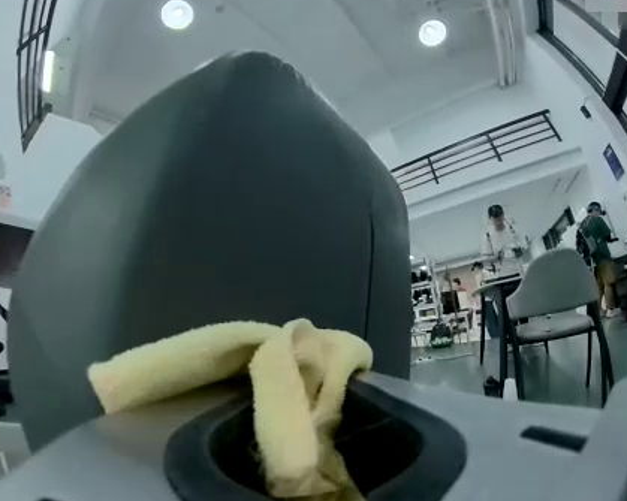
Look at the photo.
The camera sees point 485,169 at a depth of 340 cm.
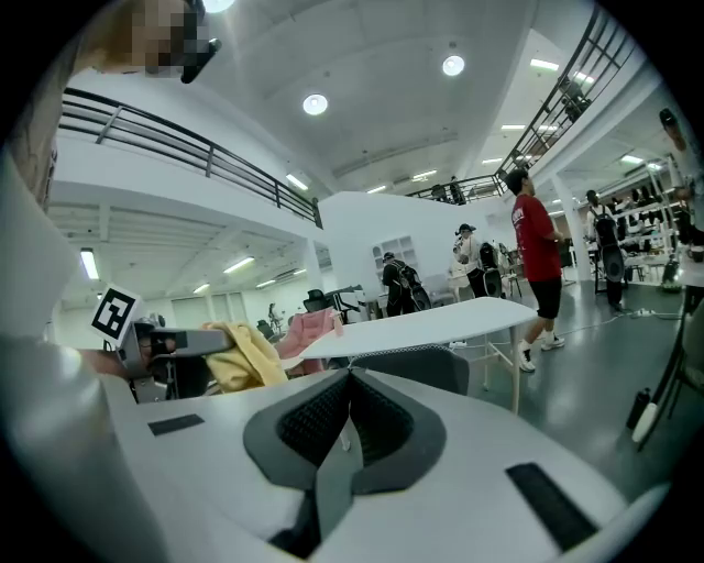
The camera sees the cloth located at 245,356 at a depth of 21 cm.
